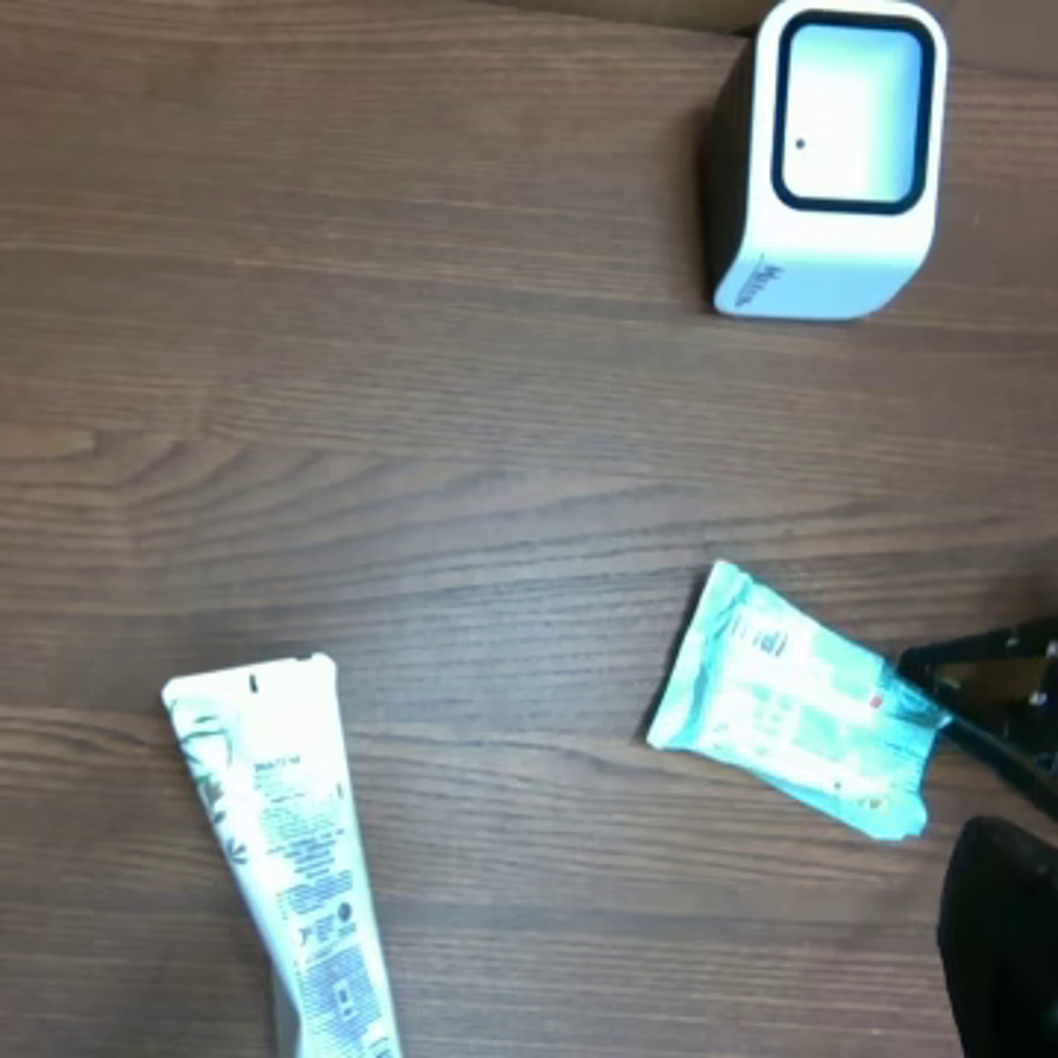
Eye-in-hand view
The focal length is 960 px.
Q1. Give the true size of the pale green packet seen at [786, 703] along its longest axis. Report lengths in centimeters. Leave out the unit.
A1. 12.3

Q2. How wide do my fingers need to spread to hold the pale green packet seen at [786, 703] in centimeters? Leave out the unit.
A2. 7.5

Q3. What's the depth of the tube seen at [251, 715] in this frame in centimeters? Leave out the unit.
A3. 38.5

